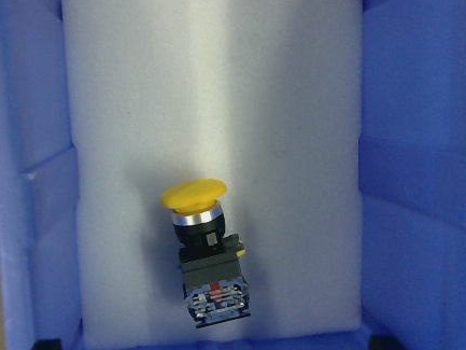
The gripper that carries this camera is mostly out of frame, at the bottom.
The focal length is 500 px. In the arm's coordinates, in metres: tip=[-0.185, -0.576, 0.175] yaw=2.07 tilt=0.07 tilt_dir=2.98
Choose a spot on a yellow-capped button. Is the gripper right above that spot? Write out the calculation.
Yellow-capped button: at (206, 250)
Going straight down, the gripper lands at: (188, 263)
Gap right in the image ≈ 0.010 m
Gap up in the image ≈ 0.006 m
Image right, in the arm's axes = (cos(yaw), sin(yaw)) = (cos(2.07), sin(2.07)) = (-0.479, 0.878)
Image up, in the arm's axes = (-sin(yaw), cos(yaw)) = (-0.878, -0.479)
Move = gap right × image right + gap up × image up = 0.010 × (-0.479, 0.878) + 0.006 × (-0.878, -0.479) = (-0.010, 0.006) m
Target = tip + move = (-0.185, -0.576) + (-0.010, 0.006) = (-0.195, -0.570) m
Length of the move = √((-0.010)² + 0.006²) = 0.012 m
Lined up (within 0.02 m)? 0.012 < 0.02, so yes
